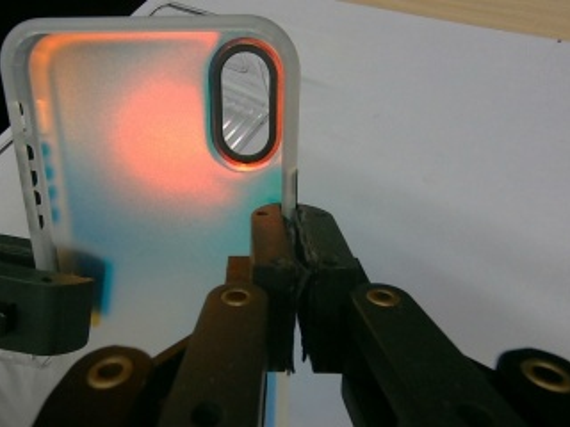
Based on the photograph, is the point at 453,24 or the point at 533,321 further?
the point at 453,24

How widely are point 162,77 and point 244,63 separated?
0.835 ft

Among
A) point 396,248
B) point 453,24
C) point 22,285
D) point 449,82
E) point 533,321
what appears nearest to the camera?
point 22,285

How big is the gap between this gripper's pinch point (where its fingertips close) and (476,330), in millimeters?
142

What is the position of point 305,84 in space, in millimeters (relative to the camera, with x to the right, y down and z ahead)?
(16, -105, 315)

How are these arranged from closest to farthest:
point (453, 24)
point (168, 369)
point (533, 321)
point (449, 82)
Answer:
point (168, 369) → point (533, 321) → point (449, 82) → point (453, 24)

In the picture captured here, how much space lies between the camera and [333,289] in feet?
0.253

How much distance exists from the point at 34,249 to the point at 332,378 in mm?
158

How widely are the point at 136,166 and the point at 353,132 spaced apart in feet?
0.649

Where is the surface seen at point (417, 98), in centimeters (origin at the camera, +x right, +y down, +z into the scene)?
(9.4, -8.2, 28.4)

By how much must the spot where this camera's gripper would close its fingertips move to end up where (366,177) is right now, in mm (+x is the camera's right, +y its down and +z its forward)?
(53, -31, 148)

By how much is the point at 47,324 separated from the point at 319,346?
0.243ft

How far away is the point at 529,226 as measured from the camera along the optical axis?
22.3 cm

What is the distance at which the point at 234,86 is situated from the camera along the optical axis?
0.329 meters

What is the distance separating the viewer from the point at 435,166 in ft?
0.833

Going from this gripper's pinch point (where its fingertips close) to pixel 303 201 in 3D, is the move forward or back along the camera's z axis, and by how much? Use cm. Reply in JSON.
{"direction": "forward", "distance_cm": 14.9}

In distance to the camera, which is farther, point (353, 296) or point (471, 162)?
point (471, 162)

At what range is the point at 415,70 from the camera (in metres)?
0.297

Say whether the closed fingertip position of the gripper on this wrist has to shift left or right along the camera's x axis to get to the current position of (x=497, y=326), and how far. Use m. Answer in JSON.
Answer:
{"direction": "right", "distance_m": 0.106}

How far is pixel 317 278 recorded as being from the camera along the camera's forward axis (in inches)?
3.02

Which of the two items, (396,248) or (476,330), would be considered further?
(396,248)

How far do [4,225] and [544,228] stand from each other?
38.8 centimetres

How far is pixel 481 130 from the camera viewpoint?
0.853ft

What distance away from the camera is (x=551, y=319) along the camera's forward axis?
0.652 ft

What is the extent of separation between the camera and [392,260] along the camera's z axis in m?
0.229

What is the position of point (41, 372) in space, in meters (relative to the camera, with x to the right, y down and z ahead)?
(-0.157, 0.103, 0.238)
